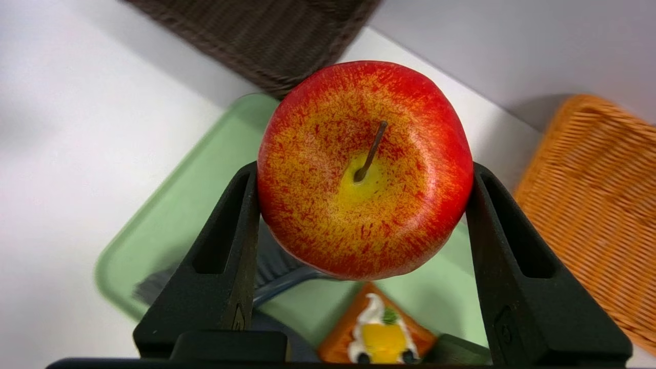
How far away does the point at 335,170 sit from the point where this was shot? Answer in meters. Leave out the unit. 0.100
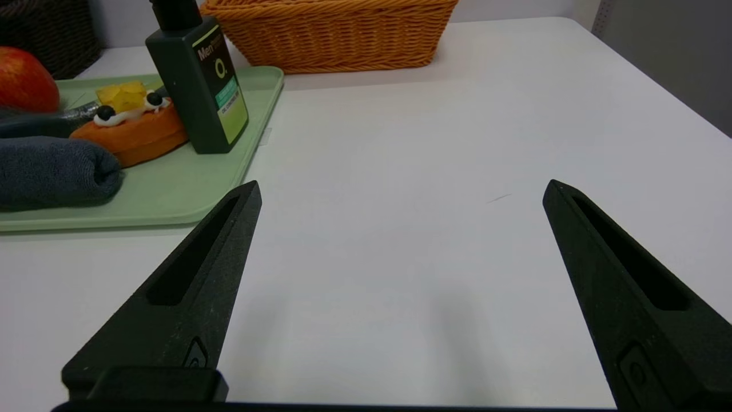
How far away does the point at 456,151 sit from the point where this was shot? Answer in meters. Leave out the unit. 0.313
